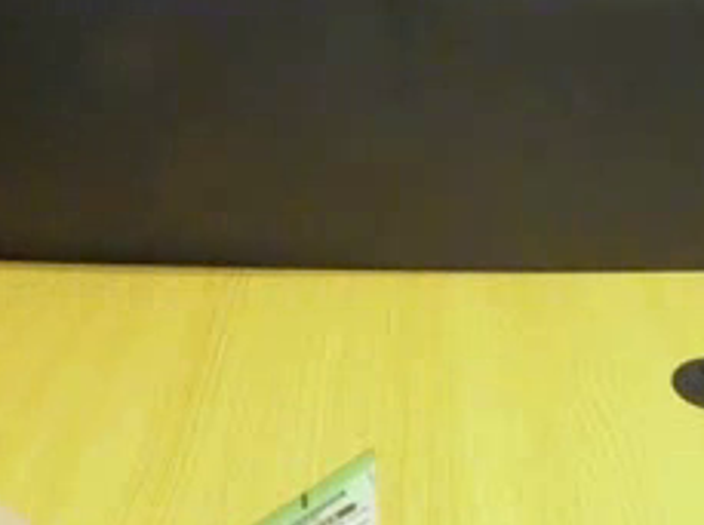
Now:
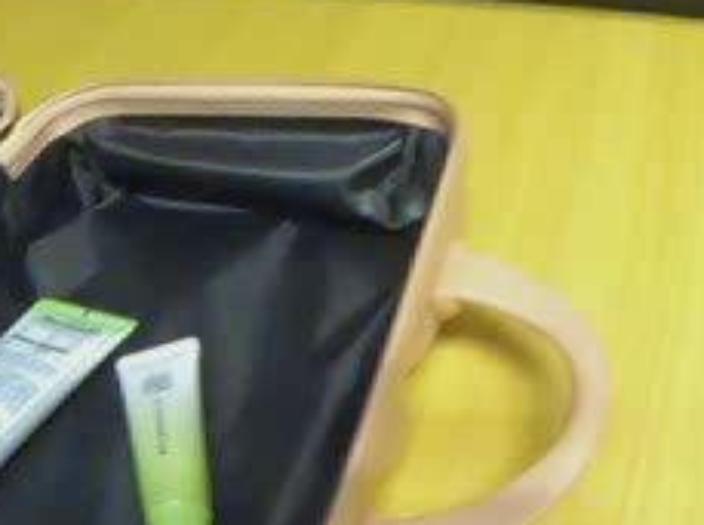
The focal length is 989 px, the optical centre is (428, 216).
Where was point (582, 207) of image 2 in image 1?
[95, 445]
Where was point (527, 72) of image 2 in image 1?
[72, 330]
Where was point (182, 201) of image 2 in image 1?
out of view
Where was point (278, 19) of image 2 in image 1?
out of view
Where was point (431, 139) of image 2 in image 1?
out of view
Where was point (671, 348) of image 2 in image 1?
out of view
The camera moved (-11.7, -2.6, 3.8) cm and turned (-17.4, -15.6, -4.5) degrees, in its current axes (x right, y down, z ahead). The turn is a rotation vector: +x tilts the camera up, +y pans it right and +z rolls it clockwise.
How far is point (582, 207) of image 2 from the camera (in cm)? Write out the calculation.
In image 1: (95, 445)
Lens distortion: too large to triangulate
Depth by eye ~ 49.1 cm
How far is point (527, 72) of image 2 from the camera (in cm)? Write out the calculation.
In image 1: (72, 330)
Lens distortion: too large to triangulate
Depth by eye ~ 58.5 cm
